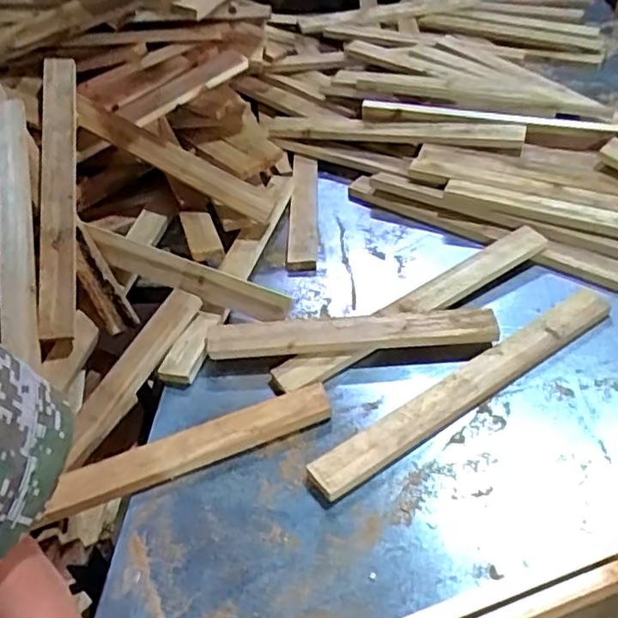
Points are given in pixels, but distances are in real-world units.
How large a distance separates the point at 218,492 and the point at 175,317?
0.279 meters

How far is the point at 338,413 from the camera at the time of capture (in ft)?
2.689

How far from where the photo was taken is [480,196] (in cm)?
105.1

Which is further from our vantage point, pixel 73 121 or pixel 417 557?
pixel 73 121

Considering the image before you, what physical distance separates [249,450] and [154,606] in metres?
0.205

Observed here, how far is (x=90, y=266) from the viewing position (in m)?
0.967

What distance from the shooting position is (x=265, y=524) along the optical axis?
0.708 metres

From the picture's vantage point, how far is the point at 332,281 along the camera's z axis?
100.1 cm

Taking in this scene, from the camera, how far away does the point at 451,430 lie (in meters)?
0.777

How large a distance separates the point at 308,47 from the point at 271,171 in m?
0.633

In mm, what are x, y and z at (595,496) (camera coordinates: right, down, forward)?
(332, 217, 709)

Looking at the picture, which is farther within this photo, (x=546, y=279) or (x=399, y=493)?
(x=546, y=279)

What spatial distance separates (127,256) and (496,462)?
0.621 meters

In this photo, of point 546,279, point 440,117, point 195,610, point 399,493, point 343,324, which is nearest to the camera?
point 195,610

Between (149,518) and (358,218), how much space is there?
626mm

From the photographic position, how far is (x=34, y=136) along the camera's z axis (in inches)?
40.15

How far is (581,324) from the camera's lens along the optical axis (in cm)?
88.2

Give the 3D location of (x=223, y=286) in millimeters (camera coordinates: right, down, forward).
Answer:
(-128, -34, 917)

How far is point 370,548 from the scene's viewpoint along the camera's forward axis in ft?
2.228

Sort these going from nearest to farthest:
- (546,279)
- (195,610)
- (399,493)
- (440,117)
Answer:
(195,610) → (399,493) → (546,279) → (440,117)

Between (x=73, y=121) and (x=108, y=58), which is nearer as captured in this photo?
(x=73, y=121)

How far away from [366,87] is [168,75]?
39.4cm

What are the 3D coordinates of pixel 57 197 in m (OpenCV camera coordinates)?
(-0.400, -0.177, 0.972)
